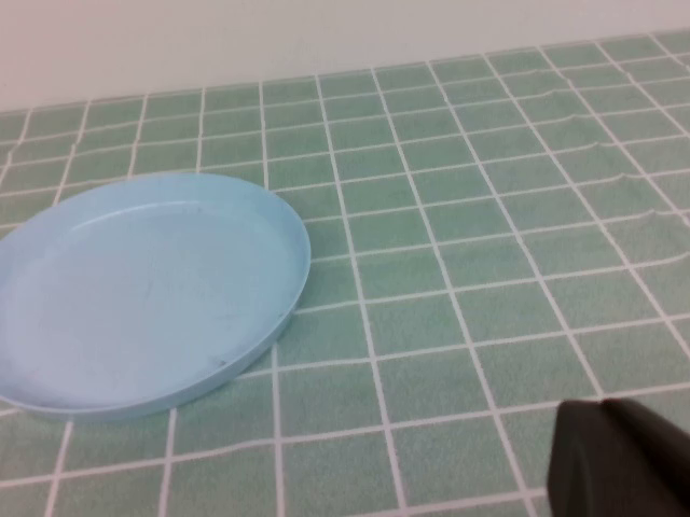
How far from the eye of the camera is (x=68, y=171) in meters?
0.477

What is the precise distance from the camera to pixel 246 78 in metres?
0.563

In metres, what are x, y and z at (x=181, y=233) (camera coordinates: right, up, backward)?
(-0.097, 0.021, -0.411)

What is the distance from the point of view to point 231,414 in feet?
0.999

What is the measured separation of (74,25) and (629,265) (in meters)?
0.442

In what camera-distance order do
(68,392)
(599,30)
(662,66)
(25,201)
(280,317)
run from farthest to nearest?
(599,30), (662,66), (25,201), (280,317), (68,392)

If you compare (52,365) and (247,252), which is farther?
(247,252)

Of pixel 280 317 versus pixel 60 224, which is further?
pixel 60 224

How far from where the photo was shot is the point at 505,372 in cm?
31.3

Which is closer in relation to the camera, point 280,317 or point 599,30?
point 280,317

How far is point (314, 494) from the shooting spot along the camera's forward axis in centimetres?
27.1

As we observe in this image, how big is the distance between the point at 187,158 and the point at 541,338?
28.6cm

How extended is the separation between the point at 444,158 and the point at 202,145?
0.594ft

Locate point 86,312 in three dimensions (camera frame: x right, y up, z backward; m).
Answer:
(-0.138, -0.026, -0.363)

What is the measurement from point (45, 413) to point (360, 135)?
292mm

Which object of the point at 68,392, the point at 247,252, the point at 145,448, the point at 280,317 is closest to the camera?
the point at 145,448

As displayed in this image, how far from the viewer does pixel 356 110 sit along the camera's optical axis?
51.8 cm

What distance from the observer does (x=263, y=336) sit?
1.113 feet

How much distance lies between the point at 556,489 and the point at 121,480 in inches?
8.71

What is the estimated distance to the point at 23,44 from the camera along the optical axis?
52.3 centimetres

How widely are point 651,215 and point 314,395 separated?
0.775 ft

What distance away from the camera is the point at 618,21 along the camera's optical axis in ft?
1.879

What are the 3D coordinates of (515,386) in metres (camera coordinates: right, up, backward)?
(0.084, -0.056, -0.307)
